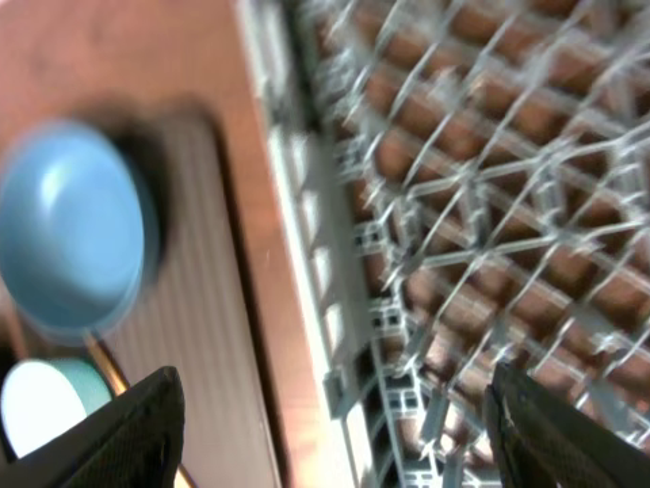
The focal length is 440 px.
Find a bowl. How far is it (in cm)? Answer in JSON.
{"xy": [75, 212], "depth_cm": 46.5}
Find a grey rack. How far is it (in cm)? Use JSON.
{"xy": [516, 140], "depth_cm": 30.6}
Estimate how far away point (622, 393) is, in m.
0.30
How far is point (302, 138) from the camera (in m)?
0.31
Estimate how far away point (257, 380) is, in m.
0.41
